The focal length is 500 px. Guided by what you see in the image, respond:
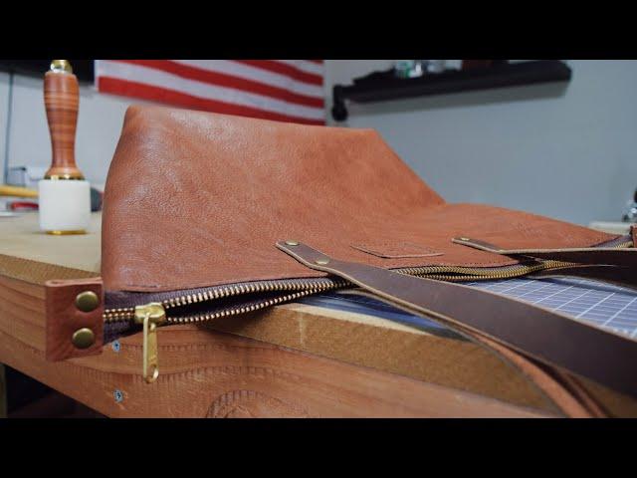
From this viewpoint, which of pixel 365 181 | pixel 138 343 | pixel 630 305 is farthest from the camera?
pixel 365 181

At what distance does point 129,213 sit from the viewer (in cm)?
42

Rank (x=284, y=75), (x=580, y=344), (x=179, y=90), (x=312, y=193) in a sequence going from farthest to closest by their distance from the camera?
(x=284, y=75) → (x=179, y=90) → (x=312, y=193) → (x=580, y=344)

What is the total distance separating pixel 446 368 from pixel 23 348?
491 mm

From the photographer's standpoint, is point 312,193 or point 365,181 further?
point 365,181

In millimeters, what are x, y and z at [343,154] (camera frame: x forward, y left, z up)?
(673, -34, 114)

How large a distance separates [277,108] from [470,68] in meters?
0.94

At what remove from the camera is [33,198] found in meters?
1.31

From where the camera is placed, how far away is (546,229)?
599 mm

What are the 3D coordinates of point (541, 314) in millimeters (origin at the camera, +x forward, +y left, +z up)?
(263, -119, -40)

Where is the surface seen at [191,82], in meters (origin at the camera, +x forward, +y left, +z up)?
(2.04, 0.52, 0.65)

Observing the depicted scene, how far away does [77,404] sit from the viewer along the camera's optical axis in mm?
1079

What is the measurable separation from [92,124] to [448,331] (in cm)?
181

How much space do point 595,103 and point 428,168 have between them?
759 millimetres

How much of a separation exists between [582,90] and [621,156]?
310 mm

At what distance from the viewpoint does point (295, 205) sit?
54cm

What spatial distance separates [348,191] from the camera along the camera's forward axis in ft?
2.06

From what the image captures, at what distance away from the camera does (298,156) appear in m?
0.60

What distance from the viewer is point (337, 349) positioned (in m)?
0.32

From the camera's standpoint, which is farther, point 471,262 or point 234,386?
point 471,262

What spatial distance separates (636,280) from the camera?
17.0 inches

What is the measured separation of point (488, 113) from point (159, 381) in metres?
2.14
